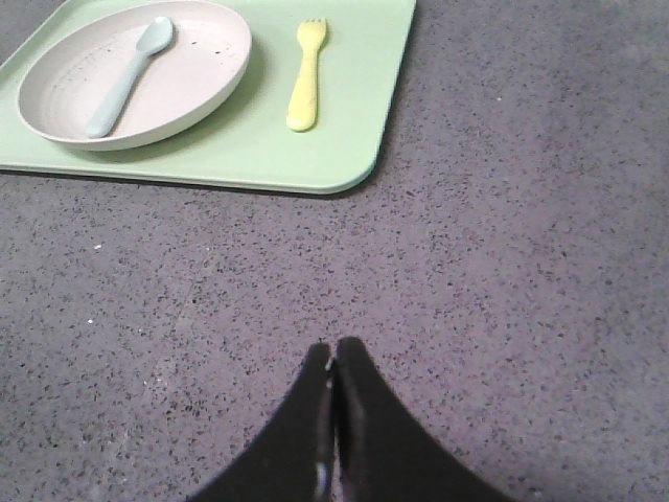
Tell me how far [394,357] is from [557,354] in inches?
3.17

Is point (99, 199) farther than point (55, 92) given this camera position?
No

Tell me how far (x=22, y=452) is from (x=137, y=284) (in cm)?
10.5

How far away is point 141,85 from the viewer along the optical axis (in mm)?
443

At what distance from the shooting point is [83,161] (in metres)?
0.40

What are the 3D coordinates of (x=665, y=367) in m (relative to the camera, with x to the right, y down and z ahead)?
(0.159, 0.061, 0.247)

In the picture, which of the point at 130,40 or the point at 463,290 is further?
the point at 130,40

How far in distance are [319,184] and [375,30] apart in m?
0.20

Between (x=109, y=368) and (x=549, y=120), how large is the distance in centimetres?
32.4

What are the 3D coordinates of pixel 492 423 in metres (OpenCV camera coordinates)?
(0.075, 0.086, 0.242)

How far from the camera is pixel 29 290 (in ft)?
1.08

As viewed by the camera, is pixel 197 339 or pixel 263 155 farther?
pixel 263 155

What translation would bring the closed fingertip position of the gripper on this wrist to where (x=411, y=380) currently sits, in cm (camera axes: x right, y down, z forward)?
(3.7, 3.9, 14.3)

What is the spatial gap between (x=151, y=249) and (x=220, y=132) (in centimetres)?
11.3

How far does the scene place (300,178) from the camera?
0.35 m

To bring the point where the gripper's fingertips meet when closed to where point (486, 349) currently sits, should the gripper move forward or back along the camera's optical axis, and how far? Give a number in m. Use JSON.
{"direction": "forward", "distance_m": 0.148}

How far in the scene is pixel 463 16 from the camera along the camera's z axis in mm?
457

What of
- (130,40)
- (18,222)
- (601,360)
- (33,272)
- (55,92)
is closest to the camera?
(601,360)

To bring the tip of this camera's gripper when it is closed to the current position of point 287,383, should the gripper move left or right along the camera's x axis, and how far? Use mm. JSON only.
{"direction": "left", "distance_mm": 26}

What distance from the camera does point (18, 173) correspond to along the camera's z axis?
0.40 meters

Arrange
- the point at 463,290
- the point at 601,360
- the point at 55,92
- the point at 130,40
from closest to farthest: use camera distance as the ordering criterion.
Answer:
the point at 601,360, the point at 463,290, the point at 55,92, the point at 130,40

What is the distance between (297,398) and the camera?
8.8cm

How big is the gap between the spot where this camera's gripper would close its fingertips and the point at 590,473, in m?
0.17

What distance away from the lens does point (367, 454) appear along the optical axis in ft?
0.23

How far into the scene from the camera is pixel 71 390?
282 mm

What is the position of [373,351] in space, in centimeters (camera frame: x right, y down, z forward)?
(2.2, 6.0, 27.2)
